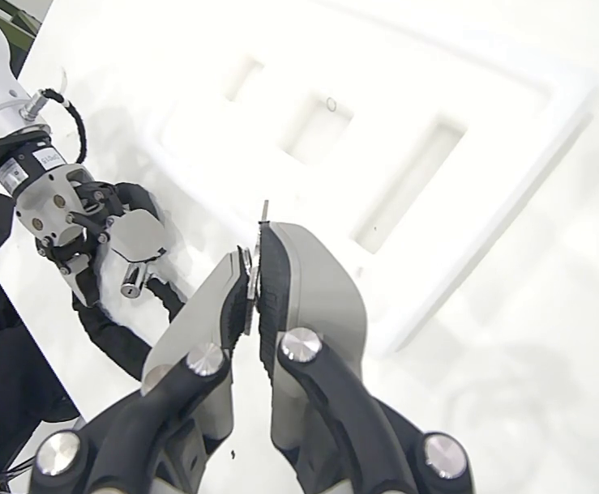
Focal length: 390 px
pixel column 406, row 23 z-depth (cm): 27.1
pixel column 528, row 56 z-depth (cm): 23.6
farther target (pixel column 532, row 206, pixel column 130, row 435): pixel column 532, row 206
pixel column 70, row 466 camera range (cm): 6.6
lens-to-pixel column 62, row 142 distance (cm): 49.0
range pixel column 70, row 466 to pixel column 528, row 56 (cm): 29.2
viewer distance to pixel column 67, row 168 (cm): 31.8
